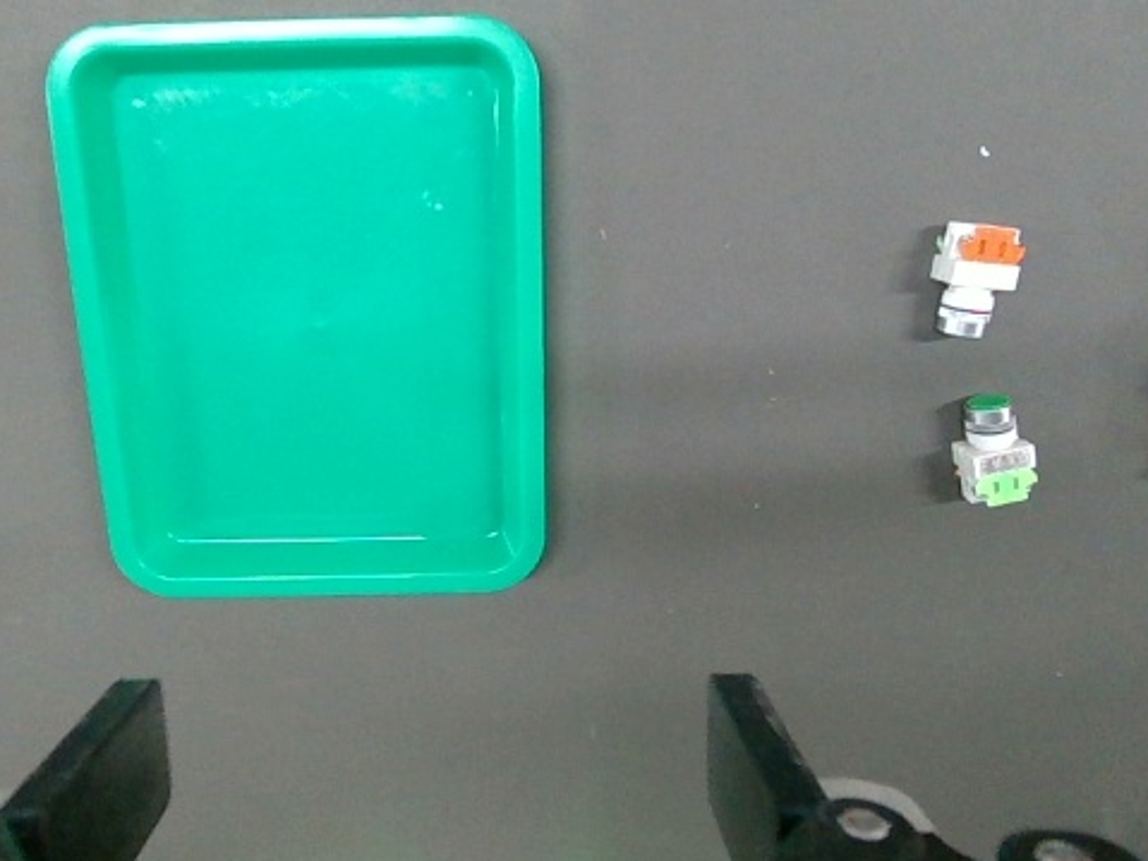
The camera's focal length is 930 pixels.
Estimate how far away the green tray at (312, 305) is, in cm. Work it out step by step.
True size ≈ 33.0 cm
Edges: (293, 20), (305, 593)
Size in the image = √((305 - 293)² + (593 - 20)²) = 573 px
Distance from the camera = focal length · true size / size in the image = 930 · 33.0 / 573 = 53.6 cm
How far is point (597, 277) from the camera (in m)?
0.545
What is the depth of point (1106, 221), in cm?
53.7
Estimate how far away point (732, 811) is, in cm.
13.5
